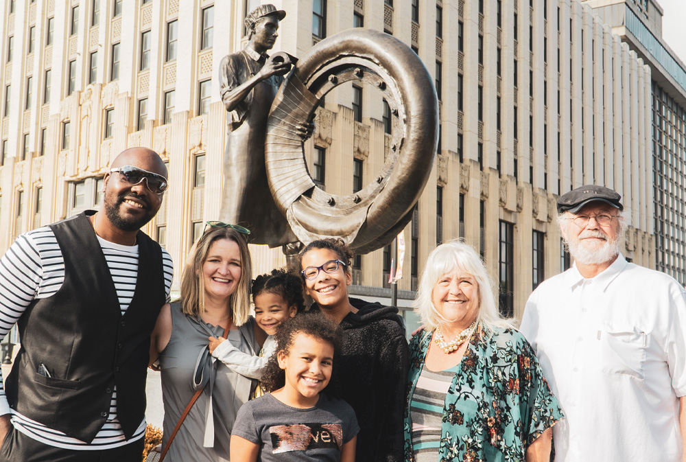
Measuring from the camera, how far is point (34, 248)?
275 cm

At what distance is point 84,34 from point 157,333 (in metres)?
31.9

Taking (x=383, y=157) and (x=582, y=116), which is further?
(x=582, y=116)

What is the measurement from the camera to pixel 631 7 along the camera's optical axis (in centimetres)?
5503

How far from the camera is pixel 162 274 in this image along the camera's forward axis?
316 cm

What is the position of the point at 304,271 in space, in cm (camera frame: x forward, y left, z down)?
(325, 20, 21)

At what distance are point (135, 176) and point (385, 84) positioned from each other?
6.86ft

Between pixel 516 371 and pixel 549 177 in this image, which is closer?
pixel 516 371

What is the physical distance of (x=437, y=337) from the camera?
3.18 m

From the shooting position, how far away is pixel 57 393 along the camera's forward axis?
2.70 m

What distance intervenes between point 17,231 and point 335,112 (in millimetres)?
19622

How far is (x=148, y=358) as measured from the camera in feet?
9.98

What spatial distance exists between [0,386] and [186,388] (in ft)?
2.63

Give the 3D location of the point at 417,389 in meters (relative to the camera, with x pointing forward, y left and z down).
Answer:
(3.06, -0.36, 0.77)

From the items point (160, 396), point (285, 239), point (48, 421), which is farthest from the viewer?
point (160, 396)

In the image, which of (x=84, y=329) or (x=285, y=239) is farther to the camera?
(x=285, y=239)

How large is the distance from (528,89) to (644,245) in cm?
2137

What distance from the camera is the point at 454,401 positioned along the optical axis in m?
2.89

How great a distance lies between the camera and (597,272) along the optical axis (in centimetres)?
335

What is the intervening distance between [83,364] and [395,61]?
9.00ft

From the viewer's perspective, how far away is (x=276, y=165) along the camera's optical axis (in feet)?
16.6

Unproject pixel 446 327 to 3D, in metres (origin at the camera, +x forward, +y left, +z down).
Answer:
(3.13, -0.52, 0.48)

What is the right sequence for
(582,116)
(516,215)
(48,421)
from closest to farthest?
(48,421) < (516,215) < (582,116)
